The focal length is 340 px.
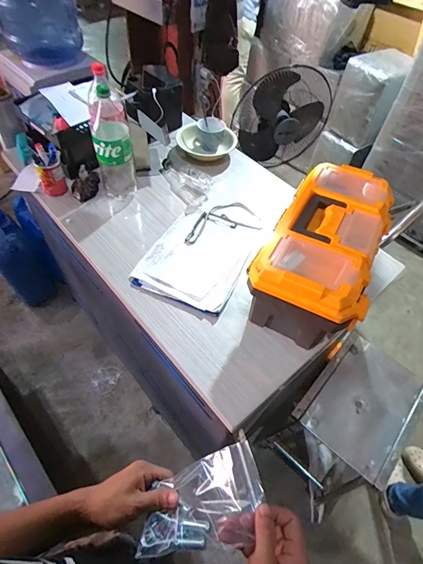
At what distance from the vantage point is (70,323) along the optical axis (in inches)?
74.65

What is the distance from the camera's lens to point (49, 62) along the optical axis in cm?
134.7

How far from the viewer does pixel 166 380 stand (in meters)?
1.56

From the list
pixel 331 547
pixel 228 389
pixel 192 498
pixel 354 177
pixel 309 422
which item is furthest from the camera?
pixel 331 547

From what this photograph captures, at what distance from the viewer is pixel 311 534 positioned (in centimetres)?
131.8

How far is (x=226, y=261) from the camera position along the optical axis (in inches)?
35.67

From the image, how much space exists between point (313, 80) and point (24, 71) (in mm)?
1148

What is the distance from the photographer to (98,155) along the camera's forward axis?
919mm

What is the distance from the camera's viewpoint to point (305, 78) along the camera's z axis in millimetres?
1298

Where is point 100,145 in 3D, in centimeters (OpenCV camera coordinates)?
(-28.6, -35.1, 87.8)

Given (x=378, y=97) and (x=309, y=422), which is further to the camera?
(x=378, y=97)

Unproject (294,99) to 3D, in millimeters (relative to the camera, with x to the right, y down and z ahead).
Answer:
(334, -732, 1366)

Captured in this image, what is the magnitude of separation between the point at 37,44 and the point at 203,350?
4.287 ft

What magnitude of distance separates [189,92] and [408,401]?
1525 mm

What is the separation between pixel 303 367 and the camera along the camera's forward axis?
0.76 metres

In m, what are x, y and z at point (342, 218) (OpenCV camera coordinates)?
(0.284, -0.138, 0.738)

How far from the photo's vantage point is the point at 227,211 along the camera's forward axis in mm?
1038

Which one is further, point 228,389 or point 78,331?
point 78,331

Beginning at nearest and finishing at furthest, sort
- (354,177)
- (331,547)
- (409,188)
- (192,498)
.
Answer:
(192,498)
(354,177)
(331,547)
(409,188)

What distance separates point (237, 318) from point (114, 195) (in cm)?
56.4

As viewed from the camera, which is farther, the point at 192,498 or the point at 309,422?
the point at 309,422

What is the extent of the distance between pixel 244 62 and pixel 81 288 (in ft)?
6.42

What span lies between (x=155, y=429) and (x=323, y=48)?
8.032 feet
